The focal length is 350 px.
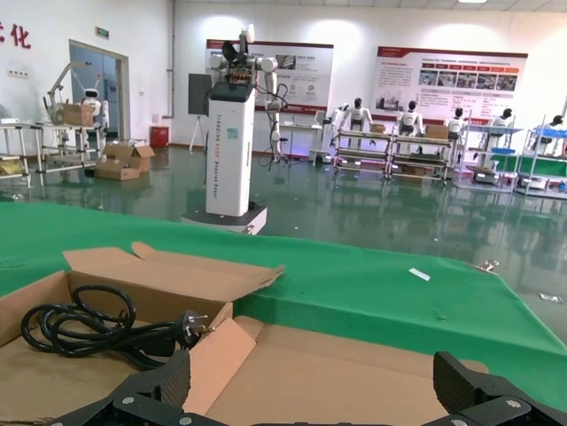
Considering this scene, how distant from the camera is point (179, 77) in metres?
6.725

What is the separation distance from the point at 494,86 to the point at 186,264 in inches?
262.38

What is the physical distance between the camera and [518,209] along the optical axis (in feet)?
14.737

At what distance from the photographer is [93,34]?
17.592 ft

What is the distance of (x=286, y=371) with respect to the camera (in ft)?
1.272

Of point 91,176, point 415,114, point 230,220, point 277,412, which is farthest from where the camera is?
point 415,114

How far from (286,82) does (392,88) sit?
1.872 m

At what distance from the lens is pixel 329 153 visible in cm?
624.1

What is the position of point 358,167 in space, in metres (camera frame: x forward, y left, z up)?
(6.069, -1.273, 0.835)

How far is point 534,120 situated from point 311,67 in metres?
3.835

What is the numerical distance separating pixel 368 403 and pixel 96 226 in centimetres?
71.6

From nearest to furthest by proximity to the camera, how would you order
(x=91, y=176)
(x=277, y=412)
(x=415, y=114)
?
1. (x=277, y=412)
2. (x=91, y=176)
3. (x=415, y=114)

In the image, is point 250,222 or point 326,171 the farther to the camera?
point 326,171

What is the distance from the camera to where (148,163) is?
529.5 centimetres

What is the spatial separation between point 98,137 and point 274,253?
5.336m

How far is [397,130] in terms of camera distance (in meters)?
5.901

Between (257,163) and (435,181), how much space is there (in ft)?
9.863

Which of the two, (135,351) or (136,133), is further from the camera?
(136,133)

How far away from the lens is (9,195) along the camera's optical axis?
364.8cm

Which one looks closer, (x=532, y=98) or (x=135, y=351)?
(x=135, y=351)

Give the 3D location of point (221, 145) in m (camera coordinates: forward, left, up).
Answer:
(2.513, 0.459, 0.506)

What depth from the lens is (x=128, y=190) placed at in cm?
422.7

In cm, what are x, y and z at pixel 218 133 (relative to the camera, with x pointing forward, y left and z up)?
(249.9, 48.2, 58.7)
